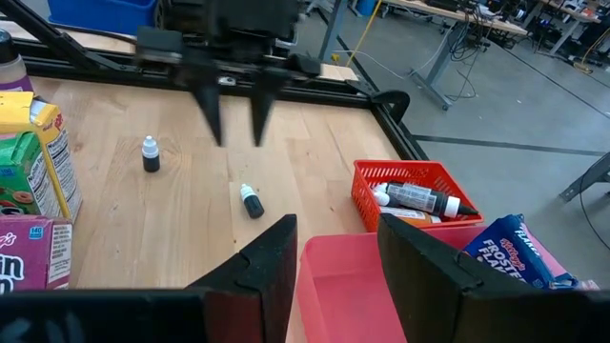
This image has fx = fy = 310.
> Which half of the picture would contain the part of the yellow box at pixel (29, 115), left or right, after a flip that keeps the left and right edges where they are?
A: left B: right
A
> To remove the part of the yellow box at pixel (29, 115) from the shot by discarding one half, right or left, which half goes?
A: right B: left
B
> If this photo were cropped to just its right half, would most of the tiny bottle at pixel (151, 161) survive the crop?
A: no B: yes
A
